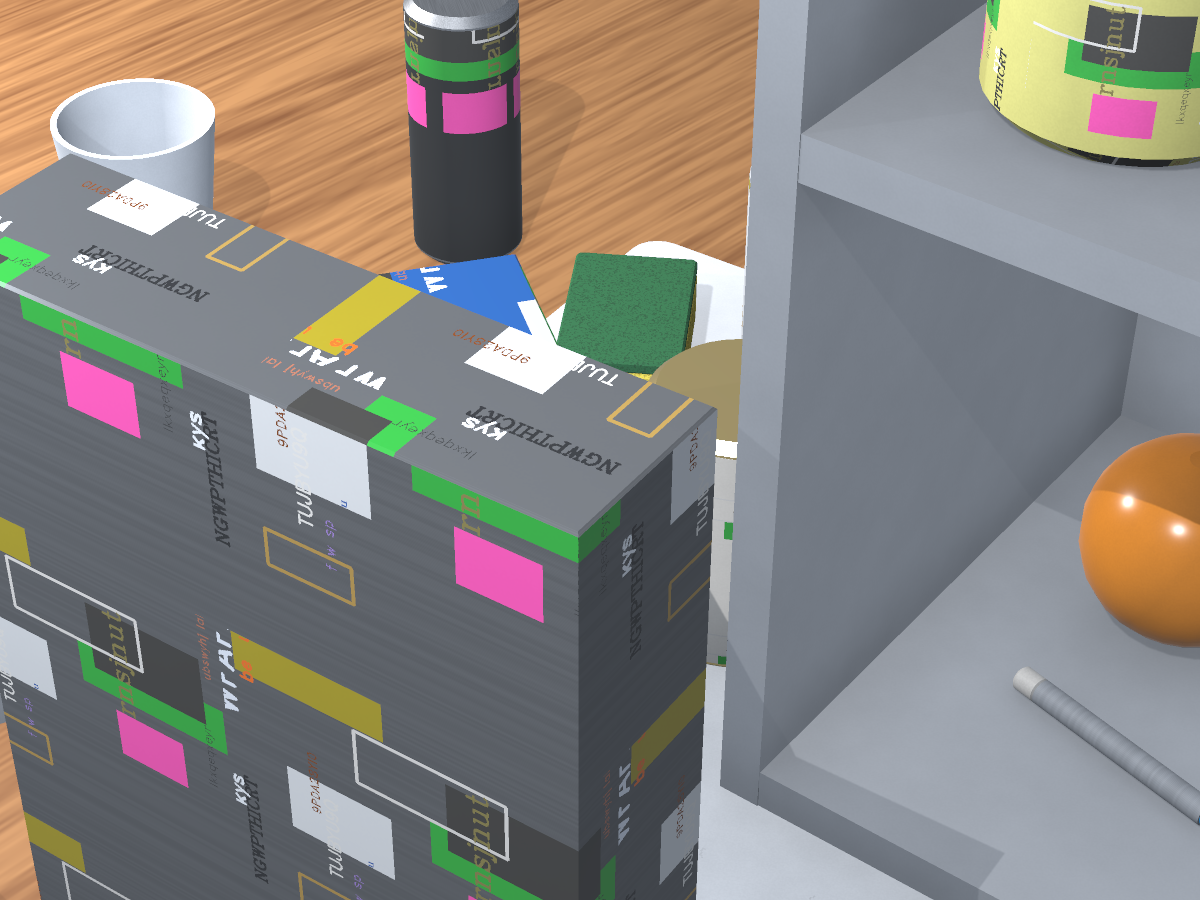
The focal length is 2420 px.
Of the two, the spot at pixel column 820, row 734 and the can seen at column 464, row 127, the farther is the can seen at column 464, row 127.
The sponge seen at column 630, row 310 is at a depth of 1.082 meters.
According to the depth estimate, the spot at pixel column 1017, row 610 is 0.945 meters from the camera.
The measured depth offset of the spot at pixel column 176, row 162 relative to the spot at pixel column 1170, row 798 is 0.210 meters.
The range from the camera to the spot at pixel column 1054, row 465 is 1.003 meters.
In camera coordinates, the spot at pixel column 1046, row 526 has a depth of 0.986 meters.
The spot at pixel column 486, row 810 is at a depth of 0.584 meters.
